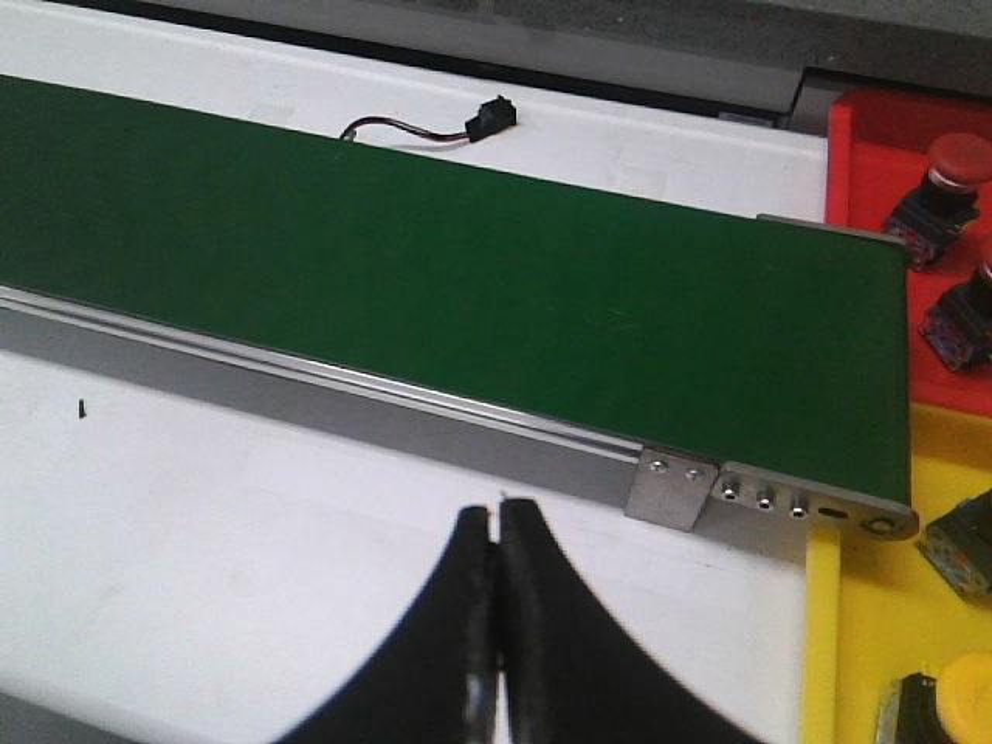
<question>Which side, right or left, should the arm veer to deliberately nudge the rounded button at column 958, row 155?</question>
<answer>Right.</answer>
<question>From the camera's view, which side of the gripper, right or left, is the same side the rounded button at column 958, row 155 is on?</question>
<answer>Right.</answer>
<question>If a sensor reports each object's distance from the lens in meters, which reading would be lower, the rounded button at column 958, row 155 or the yellow button at column 966, row 681?</question>
<answer>The yellow button.</answer>
<question>A curtain is raised over the photo from its bottom edge. Which of the yellow button at column 966, row 681 or the rounded button at column 958, row 155 gets covered first?</question>
<answer>The yellow button.</answer>
